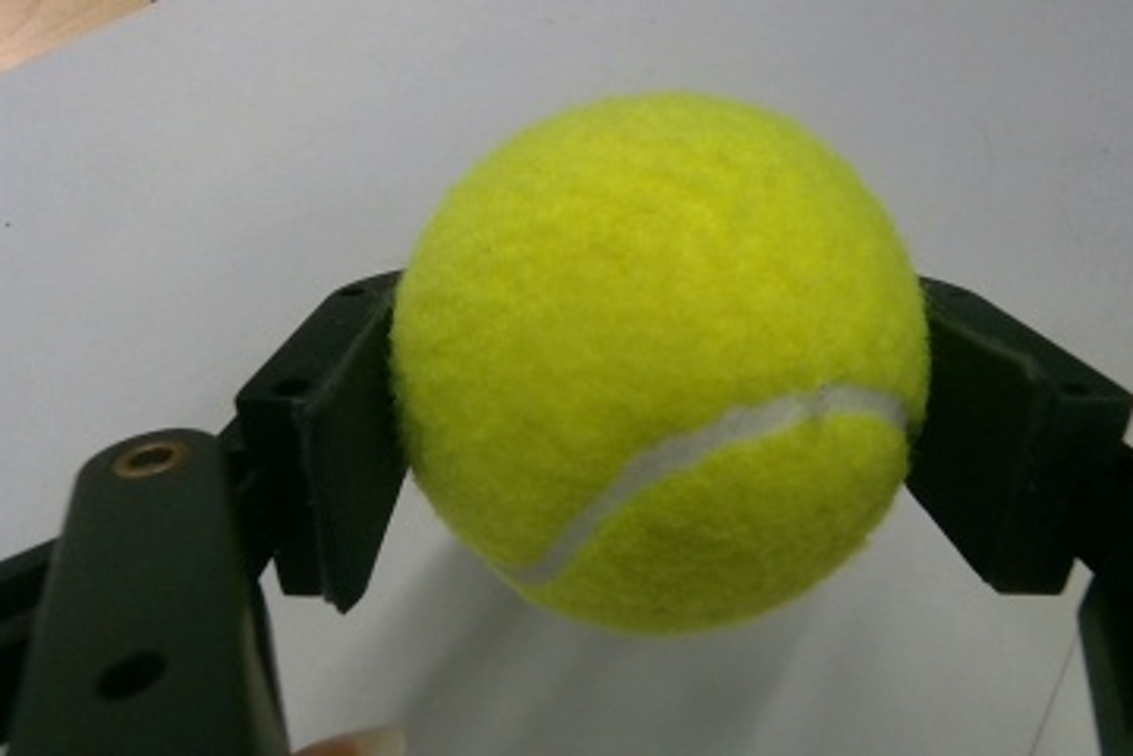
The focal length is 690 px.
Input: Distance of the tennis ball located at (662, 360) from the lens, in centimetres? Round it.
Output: 7 centimetres
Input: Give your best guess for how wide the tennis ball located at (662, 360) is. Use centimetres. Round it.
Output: 6 centimetres
